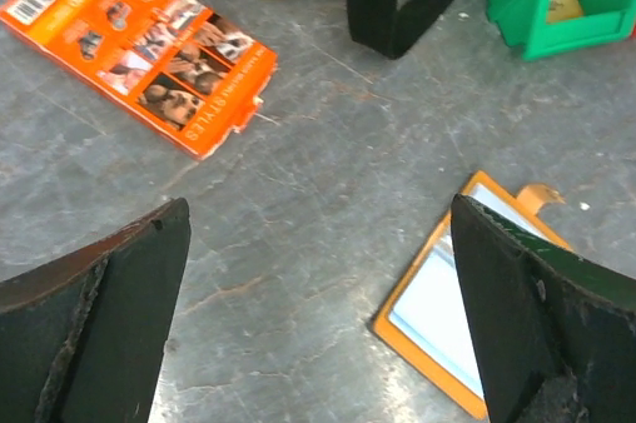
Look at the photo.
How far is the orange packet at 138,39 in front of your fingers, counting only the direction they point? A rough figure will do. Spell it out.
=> Twenty-one centimetres
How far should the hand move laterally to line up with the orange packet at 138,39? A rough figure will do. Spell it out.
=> Left by thirteen centimetres
